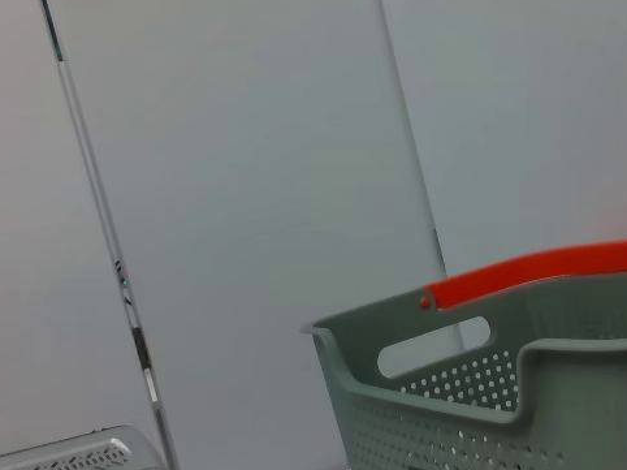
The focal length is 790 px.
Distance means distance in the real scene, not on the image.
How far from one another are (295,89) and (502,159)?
23.7 centimetres

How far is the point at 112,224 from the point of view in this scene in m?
0.796

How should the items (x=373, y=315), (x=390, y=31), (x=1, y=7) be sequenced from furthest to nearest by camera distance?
(x=390, y=31), (x=1, y=7), (x=373, y=315)

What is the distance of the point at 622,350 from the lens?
0.300 meters

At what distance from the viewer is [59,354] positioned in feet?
2.547

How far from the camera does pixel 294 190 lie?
2.810 feet

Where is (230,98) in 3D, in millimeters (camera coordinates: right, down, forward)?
(-87, -145, 838)

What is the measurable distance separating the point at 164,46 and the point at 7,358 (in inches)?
13.68

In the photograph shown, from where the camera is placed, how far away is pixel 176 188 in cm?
81.7

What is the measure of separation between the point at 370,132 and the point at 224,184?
7.02 inches

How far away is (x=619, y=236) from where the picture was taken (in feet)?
2.190

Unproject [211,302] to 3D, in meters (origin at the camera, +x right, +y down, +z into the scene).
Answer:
(-0.107, 0.071, 0.824)

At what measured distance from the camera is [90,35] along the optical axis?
2.611ft

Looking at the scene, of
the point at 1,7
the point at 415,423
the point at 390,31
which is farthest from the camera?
the point at 390,31

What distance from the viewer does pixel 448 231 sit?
88.5cm

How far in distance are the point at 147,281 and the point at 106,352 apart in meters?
0.080

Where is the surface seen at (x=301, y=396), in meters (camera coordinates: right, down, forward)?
(-0.013, 0.175, 0.850)

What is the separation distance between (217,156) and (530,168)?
0.318 m

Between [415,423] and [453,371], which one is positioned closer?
[415,423]

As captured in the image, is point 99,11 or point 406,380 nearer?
point 406,380

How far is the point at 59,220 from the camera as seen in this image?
2.562ft

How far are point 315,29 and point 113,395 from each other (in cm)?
44.2
